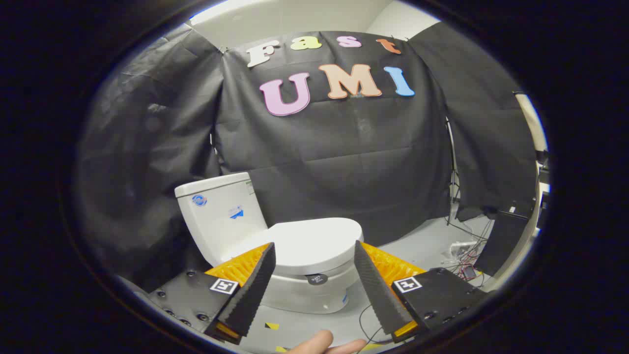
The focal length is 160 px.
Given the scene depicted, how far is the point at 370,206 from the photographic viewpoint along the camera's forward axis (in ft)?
2.84

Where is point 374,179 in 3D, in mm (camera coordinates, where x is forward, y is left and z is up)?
(838, -299, 26)

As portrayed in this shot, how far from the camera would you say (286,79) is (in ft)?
2.44

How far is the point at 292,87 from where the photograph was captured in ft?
2.48

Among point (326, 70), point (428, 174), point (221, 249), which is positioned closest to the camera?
point (221, 249)

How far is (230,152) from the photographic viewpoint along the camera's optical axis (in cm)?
81.3

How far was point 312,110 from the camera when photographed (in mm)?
788

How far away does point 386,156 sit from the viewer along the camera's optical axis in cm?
81.7

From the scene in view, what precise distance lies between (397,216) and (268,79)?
1.25 meters

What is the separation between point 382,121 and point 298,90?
51.3 centimetres

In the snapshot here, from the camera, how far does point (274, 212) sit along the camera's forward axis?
0.88 meters

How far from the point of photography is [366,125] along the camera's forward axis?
2.615 feet

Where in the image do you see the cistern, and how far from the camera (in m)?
(221, 212), 0.488 m

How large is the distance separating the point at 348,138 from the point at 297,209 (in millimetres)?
520

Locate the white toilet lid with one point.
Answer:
[314,241]

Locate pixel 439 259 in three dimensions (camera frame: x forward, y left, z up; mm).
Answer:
(568, -626, -457)

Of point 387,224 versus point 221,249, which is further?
point 387,224

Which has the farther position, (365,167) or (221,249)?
(365,167)

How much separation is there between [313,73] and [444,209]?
1383 mm
